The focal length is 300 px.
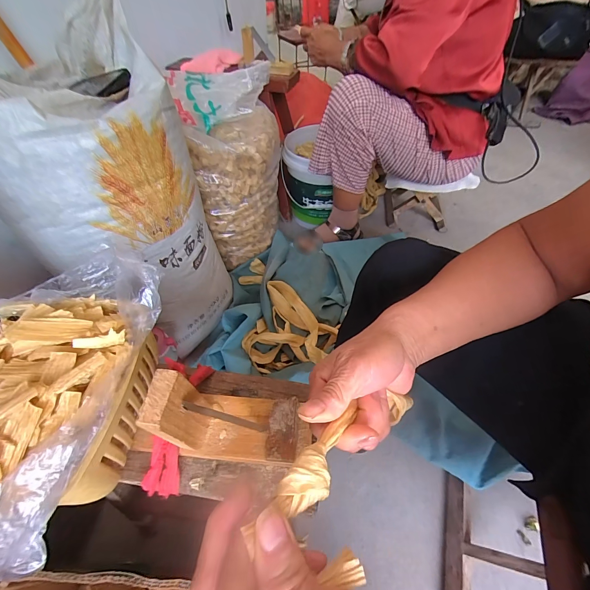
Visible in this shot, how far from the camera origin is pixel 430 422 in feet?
1.84

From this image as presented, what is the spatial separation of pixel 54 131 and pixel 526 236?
541 millimetres

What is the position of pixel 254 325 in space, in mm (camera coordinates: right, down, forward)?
(-102, 77, 759)

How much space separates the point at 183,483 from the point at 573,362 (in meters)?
0.47

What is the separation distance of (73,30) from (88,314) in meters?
0.48

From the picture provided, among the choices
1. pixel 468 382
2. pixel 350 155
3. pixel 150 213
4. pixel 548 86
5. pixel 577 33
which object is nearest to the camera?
pixel 468 382

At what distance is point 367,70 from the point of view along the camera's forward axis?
2.178 ft

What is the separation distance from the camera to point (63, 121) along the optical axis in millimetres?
367

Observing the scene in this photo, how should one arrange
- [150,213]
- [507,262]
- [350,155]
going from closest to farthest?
1. [507,262]
2. [150,213]
3. [350,155]

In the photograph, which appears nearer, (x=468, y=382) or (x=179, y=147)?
(x=468, y=382)

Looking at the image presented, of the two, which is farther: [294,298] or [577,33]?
[577,33]

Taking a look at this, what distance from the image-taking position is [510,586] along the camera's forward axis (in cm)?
49.4

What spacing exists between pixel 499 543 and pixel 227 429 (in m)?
0.58

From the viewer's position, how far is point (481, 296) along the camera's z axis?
28.4 centimetres

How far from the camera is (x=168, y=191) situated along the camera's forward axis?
49.5cm

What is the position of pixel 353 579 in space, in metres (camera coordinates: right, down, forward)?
(0.028, 0.139, 0.147)

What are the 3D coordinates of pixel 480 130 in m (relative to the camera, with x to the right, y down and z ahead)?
(0.470, -0.415, 0.764)

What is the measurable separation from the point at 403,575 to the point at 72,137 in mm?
827

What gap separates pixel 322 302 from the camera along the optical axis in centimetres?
75.3

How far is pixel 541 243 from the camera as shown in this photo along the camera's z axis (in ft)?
0.94

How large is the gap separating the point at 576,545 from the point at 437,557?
29.3cm

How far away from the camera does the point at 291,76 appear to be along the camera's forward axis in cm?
85.8

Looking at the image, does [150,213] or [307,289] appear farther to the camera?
[307,289]
